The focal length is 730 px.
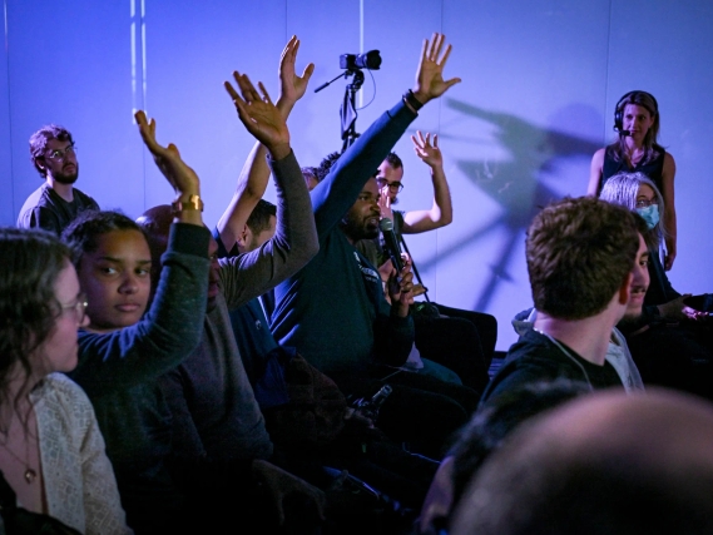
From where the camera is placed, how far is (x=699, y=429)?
1.40 ft

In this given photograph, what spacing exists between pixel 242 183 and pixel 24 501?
127cm

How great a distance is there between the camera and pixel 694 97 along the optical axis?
4.46 m

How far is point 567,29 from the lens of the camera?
453 cm

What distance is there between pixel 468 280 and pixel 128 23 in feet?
9.34

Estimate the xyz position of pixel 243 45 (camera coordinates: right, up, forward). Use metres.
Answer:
(-0.75, 1.48, 4.84)

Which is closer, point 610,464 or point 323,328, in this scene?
point 610,464

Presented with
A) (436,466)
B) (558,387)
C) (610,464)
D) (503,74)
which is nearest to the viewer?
(610,464)

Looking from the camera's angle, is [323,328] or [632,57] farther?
[632,57]

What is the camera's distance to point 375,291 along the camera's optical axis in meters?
2.60

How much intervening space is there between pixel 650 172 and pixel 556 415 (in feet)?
12.3

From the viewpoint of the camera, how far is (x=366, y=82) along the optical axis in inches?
188

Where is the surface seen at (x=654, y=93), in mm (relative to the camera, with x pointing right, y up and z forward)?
(1841, 1076, 4492)

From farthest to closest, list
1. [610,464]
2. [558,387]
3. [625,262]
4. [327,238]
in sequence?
[327,238] → [625,262] → [558,387] → [610,464]

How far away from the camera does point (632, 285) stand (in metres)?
1.52

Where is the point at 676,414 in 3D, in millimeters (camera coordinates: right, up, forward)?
(191, -88, 436)

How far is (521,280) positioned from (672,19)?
1825 millimetres

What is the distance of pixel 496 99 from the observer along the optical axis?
4.66 meters

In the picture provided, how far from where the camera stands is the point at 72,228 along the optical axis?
1.49m

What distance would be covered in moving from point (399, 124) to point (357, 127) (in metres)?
2.72

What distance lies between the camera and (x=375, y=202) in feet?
8.64

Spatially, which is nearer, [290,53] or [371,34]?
[290,53]

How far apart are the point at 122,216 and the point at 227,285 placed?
14.9 inches
